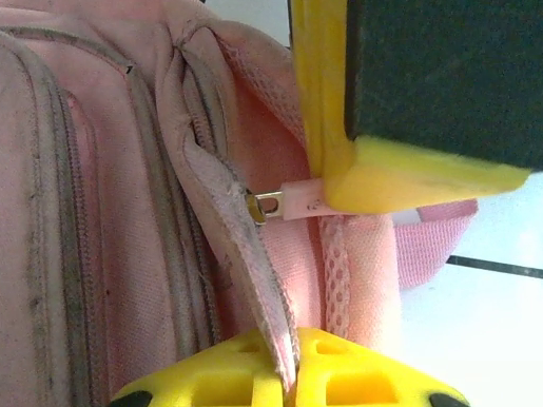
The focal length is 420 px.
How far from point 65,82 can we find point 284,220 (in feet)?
0.292

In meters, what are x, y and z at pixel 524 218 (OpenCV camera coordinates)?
(0.109, 0.007, 0.177)

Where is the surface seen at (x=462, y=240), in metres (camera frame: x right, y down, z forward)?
(0.081, 0.016, 0.176)

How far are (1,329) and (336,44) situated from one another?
102 mm

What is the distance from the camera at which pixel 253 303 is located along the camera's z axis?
0.254 feet

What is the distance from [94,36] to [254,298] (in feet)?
0.387

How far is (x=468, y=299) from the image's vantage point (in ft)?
0.548

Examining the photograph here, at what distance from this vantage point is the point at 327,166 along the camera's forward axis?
8.6 cm

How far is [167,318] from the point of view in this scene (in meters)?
0.103

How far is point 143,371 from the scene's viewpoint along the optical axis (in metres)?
0.102

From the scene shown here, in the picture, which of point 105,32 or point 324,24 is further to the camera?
point 105,32

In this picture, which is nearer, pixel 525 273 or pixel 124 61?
pixel 124 61

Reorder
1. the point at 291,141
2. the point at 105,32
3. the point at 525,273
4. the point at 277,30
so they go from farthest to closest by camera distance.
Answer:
the point at 277,30, the point at 525,273, the point at 105,32, the point at 291,141

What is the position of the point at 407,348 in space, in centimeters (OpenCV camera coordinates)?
(5.3, 5.7, 16.2)

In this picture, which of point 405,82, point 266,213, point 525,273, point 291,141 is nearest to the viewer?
point 405,82

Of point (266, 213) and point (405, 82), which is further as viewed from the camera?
point (266, 213)

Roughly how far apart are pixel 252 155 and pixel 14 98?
2.77 inches

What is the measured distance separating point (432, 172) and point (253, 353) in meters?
0.046

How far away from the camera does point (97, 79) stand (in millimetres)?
135

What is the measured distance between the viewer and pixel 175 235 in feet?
0.361

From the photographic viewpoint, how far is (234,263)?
8.4 centimetres

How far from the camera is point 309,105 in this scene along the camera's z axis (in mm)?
90

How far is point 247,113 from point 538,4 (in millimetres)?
85
